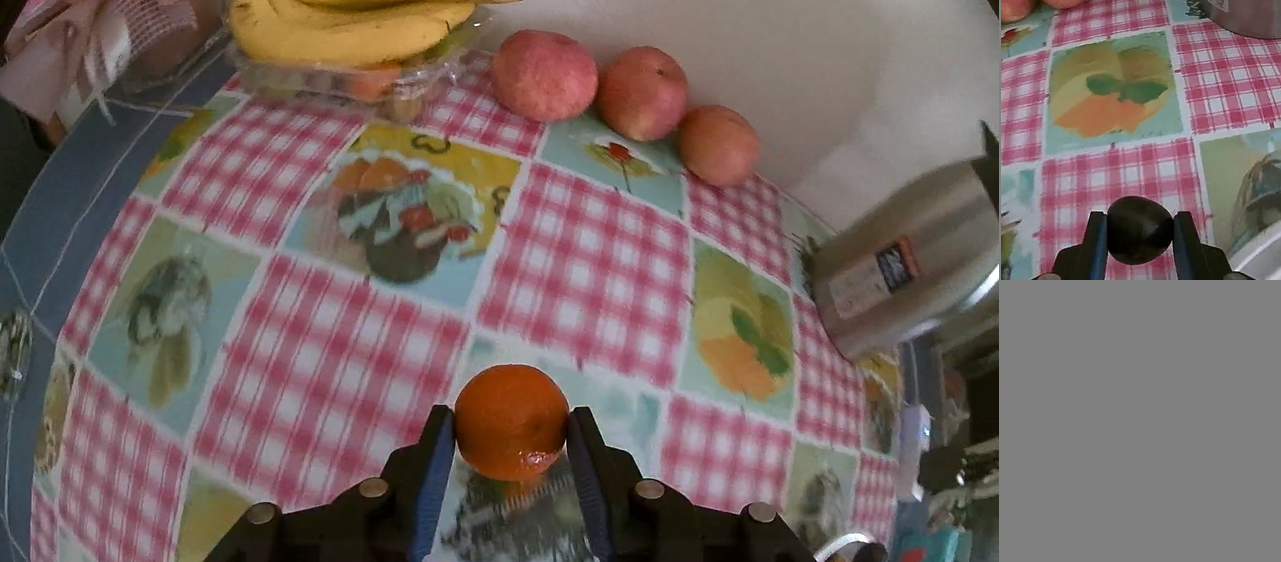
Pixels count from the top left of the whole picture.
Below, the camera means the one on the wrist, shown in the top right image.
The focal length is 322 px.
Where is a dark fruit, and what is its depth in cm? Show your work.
Pixel: (1139, 236)
Edge pixels: (1140, 196), (1140, 264)
Size in pixels = 264 − 196 = 68 px
Physical size ≈ 2.6 cm
Depth = focal length × physical size / size in pixels = 322 × 2.6 / 68 = 12.3 cm
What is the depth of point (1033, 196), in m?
0.245
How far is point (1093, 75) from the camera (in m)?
0.284
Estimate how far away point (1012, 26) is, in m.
0.358
